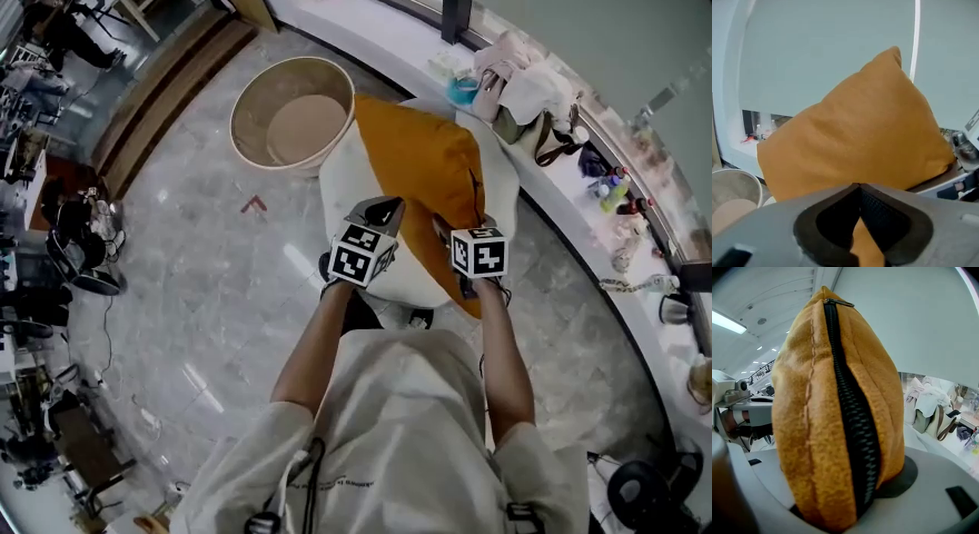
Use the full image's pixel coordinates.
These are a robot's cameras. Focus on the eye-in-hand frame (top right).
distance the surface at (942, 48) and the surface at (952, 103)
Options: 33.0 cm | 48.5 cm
48.5 cm

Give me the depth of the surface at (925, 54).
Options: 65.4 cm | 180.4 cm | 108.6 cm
65.4 cm

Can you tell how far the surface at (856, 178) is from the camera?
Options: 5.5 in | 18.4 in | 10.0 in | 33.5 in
5.5 in

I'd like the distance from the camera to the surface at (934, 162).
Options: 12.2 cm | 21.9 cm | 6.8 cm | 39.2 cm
12.2 cm

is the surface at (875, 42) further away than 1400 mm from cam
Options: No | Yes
No

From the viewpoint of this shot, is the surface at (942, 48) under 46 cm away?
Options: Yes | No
No

